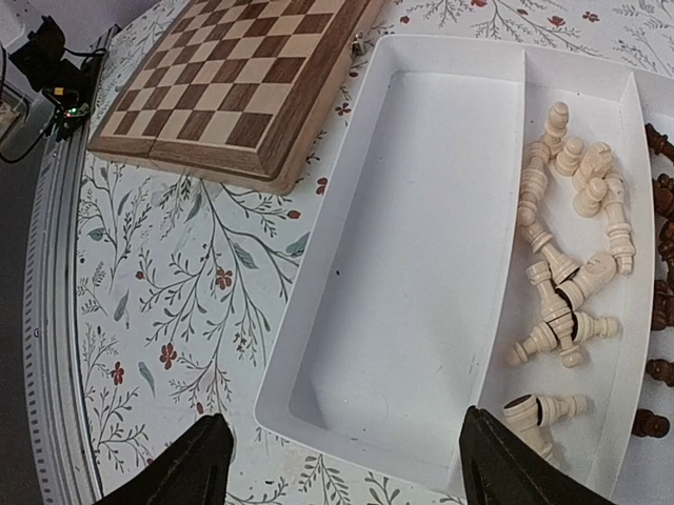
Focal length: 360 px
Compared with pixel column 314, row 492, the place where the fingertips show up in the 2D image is higher.
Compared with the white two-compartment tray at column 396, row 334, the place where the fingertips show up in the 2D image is lower.
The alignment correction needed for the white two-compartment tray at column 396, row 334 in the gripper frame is 3.1cm to the right and 3.8cm down.
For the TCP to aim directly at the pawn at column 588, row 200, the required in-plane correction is 14.4cm to the right and 4.0cm up.
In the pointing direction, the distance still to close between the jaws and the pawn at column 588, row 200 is 10.6cm.
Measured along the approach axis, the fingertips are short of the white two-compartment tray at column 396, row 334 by 9.4cm.
